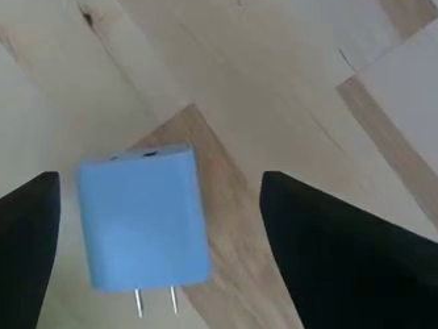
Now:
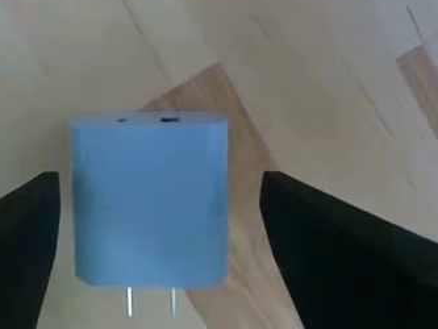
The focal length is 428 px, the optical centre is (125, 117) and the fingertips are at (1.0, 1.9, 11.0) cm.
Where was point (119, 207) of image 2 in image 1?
[118, 226]
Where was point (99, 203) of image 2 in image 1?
[102, 224]
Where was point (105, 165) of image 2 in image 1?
[104, 191]
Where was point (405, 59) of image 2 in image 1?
[343, 87]
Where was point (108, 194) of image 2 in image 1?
[108, 216]
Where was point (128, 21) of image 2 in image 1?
[118, 77]
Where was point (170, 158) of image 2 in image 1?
[152, 181]
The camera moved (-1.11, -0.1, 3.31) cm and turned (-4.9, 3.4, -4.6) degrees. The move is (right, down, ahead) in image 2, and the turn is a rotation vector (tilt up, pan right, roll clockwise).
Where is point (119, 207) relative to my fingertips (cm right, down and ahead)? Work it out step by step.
In image 1: (118, 226)
Lens distortion: small
Corrected for the turn = (118, 226) rotated by (4.9, -3.4, 4.6) degrees = (86, 186)
Shift in x = 86 − 119 = -33 px
Pixels from centre = 86 − 125 = -39 px
Depth = (focal length × move right − pixels from centre × move ahead) ÷ shift = (428 × (-1.11) − (-39) × 3.31) ÷ (-33) = (-475.08 − (-129.09)) ÷ (-33) = -345.99 ÷ (-33) = 10.5 cm
Right of the camera = (x − centre x) × depth ÷ focal length = (119 − 125) × 10.5 ÷ 428 = -0.1 cm
Down from the camera = (y − centre y) × depth ÷ focal length = (207 − 117) × 10.5 ÷ 428 = 2.2 cm
Offset = (right, down, depth) − fingertips = (-0.1, 2.2, 10.5) − (1.0, 1.9, 11.0) = (-1.1, 0.3, -0.5) cm
Is that point where the fingertips would close? yes
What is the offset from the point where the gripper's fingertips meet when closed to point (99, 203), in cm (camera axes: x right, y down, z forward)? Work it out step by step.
In image 1: (102, 224)
Lens distortion: small
Corrected for the turn = (102, 224) rotated by (4.9, -3.4, 4.6) degrees = (70, 183)
Shift in x = 70 − 99 = -29 px
Pixels from centre = 70 − 125 = -55 px
Depth = (focal length × move right − pixels from centre × move ahead) ÷ shift = (428 × (-1.11) − (-55) × 3.31) ÷ (-29) = (-475.08 − (-182.05)) ÷ (-29) = -293.03 ÷ (-29) = 10.1 cm
Right of the camera = (x − centre x) × depth ÷ focal length = (99 − 125) × 10.1 ÷ 428 = -0.6 cm
Down from the camera = (y − centre y) × depth ÷ focal length = (203 − 117) × 10.1 ÷ 428 = 2.0 cm
Offset = (right, down, depth) − fingertips = (-0.6, 2.0, 10.1) − (1.0, 1.9, 11.0) = (-1.6, 0.1, -0.9) cm
Is that point where the fingertips would close? yes
